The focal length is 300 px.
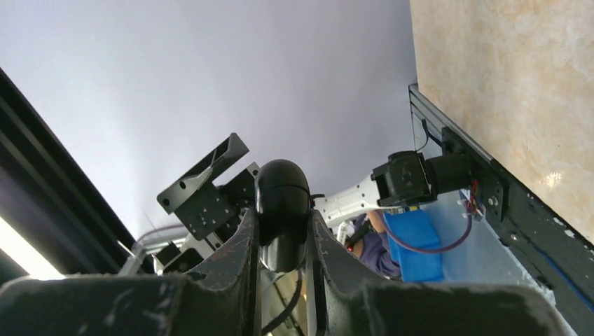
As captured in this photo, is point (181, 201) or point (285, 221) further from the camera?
point (181, 201)

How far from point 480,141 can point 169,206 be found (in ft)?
1.43

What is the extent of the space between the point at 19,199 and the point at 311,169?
77.70 inches

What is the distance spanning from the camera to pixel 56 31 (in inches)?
26.09

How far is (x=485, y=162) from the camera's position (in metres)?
0.43

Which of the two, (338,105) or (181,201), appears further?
(338,105)

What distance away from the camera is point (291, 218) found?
13.3 centimetres

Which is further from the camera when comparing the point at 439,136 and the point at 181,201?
the point at 439,136

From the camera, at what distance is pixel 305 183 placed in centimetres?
14.1

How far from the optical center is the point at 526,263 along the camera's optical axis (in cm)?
39.3

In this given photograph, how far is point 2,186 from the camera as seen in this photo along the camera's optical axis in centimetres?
175.1

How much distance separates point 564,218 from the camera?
31.0cm

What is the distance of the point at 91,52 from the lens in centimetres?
68.8

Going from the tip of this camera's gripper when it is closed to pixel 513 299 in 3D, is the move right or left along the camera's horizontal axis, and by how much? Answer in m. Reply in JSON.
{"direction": "right", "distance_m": 0.027}

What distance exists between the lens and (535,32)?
0.930 feet

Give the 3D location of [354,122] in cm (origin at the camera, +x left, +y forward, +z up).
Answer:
(-14.9, 78.5, 12.4)

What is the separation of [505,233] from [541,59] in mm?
251

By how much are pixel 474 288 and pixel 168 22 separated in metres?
0.77

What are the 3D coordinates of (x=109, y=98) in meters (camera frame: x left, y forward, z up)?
(0.465, 0.745, 0.178)

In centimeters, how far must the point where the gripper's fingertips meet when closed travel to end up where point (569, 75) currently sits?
28.1

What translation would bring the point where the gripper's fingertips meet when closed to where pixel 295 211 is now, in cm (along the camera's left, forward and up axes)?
(-0.3, -1.6, 0.2)

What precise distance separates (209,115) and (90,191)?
1757 mm

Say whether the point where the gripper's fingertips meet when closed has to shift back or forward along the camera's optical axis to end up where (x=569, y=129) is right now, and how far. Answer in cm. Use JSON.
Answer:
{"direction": "forward", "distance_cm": 12.4}

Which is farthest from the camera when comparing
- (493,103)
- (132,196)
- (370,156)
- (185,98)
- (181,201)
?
(132,196)

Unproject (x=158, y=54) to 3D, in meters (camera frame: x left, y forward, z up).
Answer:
(0.318, 0.691, 0.265)

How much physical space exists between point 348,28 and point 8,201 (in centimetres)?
220.3

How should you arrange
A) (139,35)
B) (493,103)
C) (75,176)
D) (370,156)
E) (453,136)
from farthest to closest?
1. (75,176)
2. (370,156)
3. (139,35)
4. (453,136)
5. (493,103)
